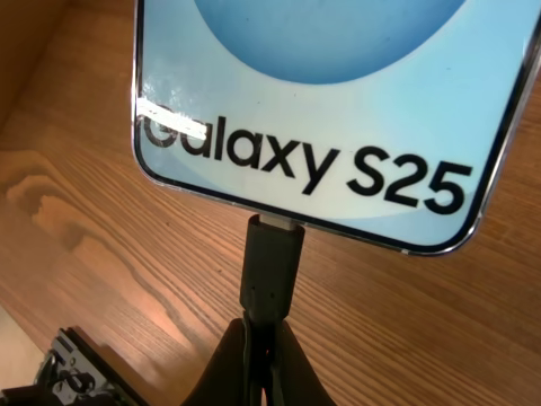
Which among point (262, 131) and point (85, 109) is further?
point (85, 109)

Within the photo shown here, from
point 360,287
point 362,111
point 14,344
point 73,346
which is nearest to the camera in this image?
point 362,111

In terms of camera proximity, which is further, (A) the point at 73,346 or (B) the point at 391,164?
(A) the point at 73,346

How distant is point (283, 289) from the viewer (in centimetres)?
8.5

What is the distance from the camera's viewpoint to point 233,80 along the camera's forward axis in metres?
0.067

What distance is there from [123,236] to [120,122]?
7.34 inches

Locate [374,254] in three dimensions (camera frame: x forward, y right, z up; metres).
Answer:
(0.377, 0.106, -0.052)

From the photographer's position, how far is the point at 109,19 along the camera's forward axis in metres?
0.644

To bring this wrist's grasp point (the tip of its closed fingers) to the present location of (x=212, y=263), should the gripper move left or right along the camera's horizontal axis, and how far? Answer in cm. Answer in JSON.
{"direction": "left", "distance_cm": 6.8}

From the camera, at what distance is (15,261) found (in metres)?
0.587

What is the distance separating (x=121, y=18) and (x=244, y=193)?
0.697 m

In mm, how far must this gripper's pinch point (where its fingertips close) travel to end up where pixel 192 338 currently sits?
371

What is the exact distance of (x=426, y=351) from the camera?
33.9cm

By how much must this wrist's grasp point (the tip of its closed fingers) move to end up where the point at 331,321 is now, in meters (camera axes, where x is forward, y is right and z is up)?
(0.282, 0.066, -0.087)

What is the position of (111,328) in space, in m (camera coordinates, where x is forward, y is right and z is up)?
(0.481, -0.213, -0.168)

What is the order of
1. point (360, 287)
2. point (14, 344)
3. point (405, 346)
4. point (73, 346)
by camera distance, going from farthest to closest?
point (14, 344) > point (73, 346) > point (360, 287) > point (405, 346)

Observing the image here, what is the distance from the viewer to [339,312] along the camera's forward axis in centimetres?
37.6

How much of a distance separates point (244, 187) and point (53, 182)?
0.636 m

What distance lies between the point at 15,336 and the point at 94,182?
57.97 inches

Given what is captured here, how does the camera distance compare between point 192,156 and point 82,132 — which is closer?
point 192,156

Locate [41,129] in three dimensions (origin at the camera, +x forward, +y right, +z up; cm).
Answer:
(64.5, -41.5, 13.4)

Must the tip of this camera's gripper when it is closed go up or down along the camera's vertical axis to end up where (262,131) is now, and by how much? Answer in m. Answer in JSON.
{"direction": "up", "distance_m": 0.048}

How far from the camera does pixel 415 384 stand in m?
0.336

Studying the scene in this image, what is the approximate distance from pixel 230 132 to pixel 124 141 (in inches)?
21.22

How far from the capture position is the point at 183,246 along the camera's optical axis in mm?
468

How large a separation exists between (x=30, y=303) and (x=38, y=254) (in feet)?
0.251

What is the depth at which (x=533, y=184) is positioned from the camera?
0.339 metres
